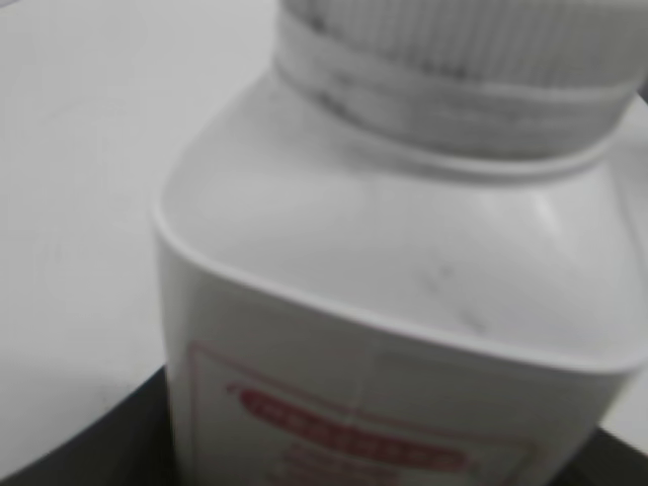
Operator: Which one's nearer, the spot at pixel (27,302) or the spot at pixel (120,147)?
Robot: The spot at pixel (27,302).
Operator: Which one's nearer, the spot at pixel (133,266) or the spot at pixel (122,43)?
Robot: The spot at pixel (133,266).
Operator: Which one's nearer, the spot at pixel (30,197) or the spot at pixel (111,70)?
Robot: The spot at pixel (30,197).
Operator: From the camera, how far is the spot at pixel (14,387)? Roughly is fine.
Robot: Approx. 173 millimeters.
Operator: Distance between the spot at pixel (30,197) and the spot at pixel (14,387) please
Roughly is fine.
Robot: Approx. 94 millimeters.
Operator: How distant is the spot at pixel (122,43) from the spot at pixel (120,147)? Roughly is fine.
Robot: Approx. 108 millimeters.
